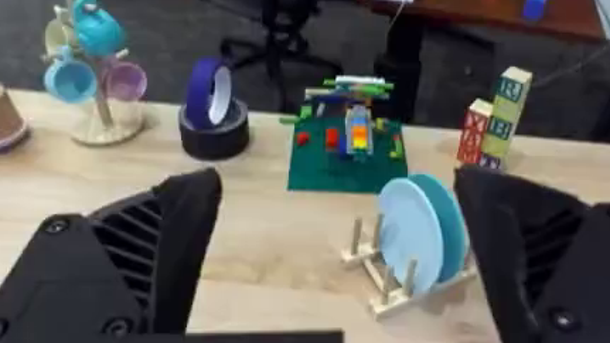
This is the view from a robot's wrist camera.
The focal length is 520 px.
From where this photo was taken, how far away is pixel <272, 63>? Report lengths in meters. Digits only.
2.320
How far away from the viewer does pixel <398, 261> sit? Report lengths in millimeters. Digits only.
547
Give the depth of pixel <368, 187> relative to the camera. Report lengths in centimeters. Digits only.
66.9
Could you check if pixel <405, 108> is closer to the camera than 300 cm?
Yes.
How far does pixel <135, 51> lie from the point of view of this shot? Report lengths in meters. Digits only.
2.714
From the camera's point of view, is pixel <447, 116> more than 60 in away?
Yes.
